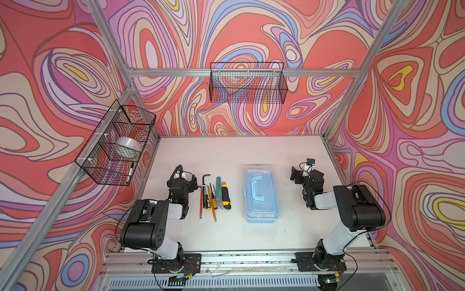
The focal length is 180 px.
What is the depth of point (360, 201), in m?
0.55
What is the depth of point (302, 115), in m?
1.18
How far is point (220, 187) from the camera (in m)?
0.96
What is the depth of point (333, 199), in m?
0.61
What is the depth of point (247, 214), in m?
0.80
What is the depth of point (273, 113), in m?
1.16
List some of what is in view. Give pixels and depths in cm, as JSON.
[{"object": "clear tool box lid", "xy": [260, 195], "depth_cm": 81.5}, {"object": "blue plastic tool box", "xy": [260, 198], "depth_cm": 81.1}, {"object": "orange handled hex key", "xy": [208, 189], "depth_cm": 97.2}, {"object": "teal utility knife", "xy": [219, 183], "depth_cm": 98.4}, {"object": "red handled hex key", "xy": [201, 195], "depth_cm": 93.9}, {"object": "black yellow screwdriver", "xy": [207, 203], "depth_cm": 90.0}]
